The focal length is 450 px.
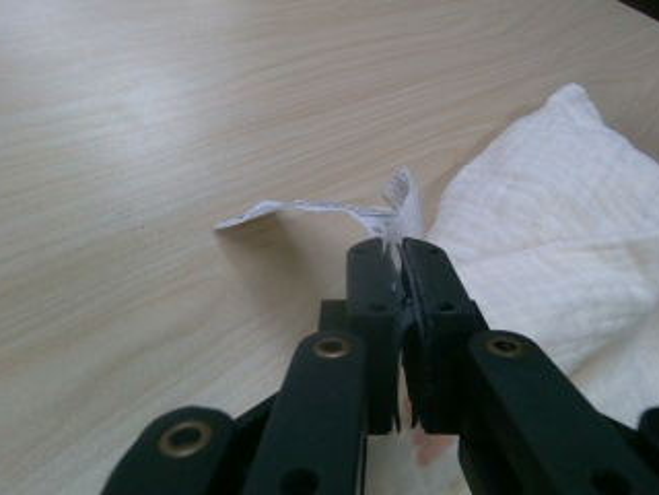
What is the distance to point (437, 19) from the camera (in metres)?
0.36

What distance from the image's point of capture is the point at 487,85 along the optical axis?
30.6 cm

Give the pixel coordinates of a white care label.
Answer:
(326,209)

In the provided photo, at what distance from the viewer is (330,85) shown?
0.27m

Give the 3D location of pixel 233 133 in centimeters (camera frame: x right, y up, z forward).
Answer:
(-4.7, 5.7, 22.2)

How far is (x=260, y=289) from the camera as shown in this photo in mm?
167

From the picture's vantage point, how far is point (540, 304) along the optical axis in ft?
0.54

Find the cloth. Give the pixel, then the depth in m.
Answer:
[573, 248], 0.181 m

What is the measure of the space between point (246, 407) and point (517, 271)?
0.11 metres

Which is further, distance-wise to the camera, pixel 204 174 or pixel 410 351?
pixel 204 174

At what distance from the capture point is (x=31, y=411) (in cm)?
12.8

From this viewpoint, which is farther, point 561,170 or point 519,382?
point 561,170

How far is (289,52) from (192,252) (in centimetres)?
16.9

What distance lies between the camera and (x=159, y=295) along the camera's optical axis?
0.16 m

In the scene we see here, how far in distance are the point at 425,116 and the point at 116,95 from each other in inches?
6.61

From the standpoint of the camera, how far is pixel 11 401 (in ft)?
0.42

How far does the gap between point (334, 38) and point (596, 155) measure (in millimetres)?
188

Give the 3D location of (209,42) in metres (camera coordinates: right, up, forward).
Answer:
(-0.073, 0.125, 0.273)

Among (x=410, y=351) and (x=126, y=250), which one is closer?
(x=410, y=351)
